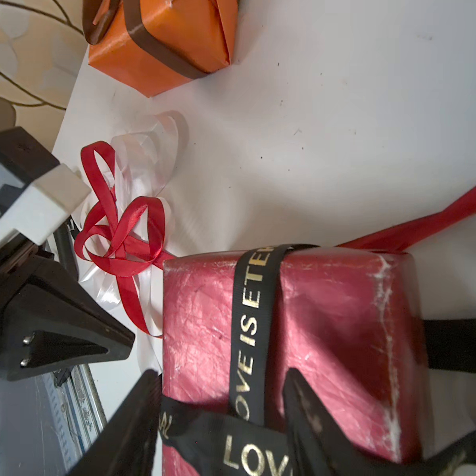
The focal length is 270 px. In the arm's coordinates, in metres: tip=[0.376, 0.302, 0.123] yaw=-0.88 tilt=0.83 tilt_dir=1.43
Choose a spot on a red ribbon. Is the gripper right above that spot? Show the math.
Red ribbon: pixel (116, 263)
Where the gripper would land: (265, 357)
Gap right in the picture ≈ -0.233 m
Gap up in the picture ≈ 0.041 m
Picture right, in the arm's axes = (cos(yaw), sin(yaw)) = (cos(-0.88), sin(-0.88)) = (0.637, -0.771)
Picture up, in the arm's axes = (-sin(yaw), cos(yaw)) = (0.771, 0.637)
Move = gap right × picture right + gap up × picture up = -0.233 × (0.637, -0.771) + 0.041 × (0.771, 0.637) = (-0.117, 0.206) m
Goal = tip + move = (0.376, 0.302) + (-0.117, 0.206) = (0.259, 0.508) m
Length of the move = √((-0.117)² + 0.206²) = 0.237 m
Lined up (within 0.02 m)? 0.237 ≥ 0.02, so no
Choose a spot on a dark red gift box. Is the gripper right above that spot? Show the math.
Dark red gift box: pixel (346, 326)
Where the gripper would land: (265, 357)
Gap right in the picture ≈ 0.035 m
Gap up in the picture ≈ 0.018 m
Picture right, in the arm's axes = (cos(yaw), sin(yaw)) = (cos(-0.88), sin(-0.88)) = (0.637, -0.771)
Picture up, in the arm's axes = (-sin(yaw), cos(yaw)) = (0.771, 0.637)
Move = gap right × picture right + gap up × picture up = 0.035 × (0.637, -0.771) + 0.018 × (0.771, 0.637) = (0.036, -0.016) m
Goal = tip + move = (0.376, 0.302) + (0.036, -0.016) = (0.412, 0.286) m
Length of the move = √(0.036² + (-0.016)²) = 0.039 m
Lined up (within 0.02 m)? 0.039 ≥ 0.02, so no
